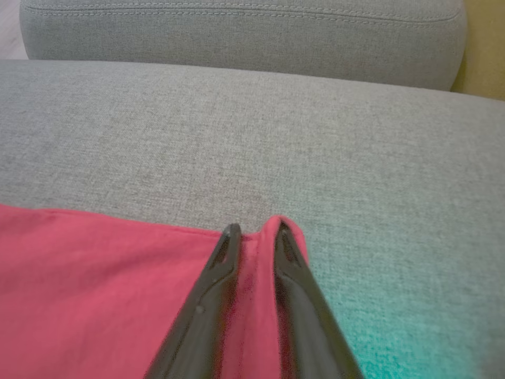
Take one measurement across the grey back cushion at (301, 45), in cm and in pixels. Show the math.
Physical size ≈ 51.9 cm
Edges: (24, 45), (465, 45)
Size in pixels = 465 − 24 = 441 px
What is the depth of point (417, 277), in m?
0.099
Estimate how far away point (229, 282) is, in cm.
7.7
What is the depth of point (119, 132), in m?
0.134
